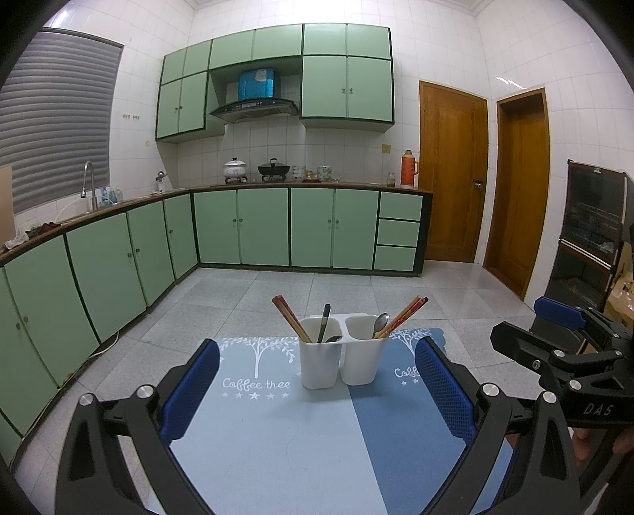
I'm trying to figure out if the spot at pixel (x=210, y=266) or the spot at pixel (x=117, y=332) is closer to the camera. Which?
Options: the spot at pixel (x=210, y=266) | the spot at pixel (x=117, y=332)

the spot at pixel (x=117, y=332)

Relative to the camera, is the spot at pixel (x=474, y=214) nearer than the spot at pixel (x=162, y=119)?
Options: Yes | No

No

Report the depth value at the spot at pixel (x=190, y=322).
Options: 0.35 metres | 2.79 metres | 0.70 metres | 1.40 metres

1.40 metres

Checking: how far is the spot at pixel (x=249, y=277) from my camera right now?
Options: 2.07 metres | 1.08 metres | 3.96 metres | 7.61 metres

2.07 metres

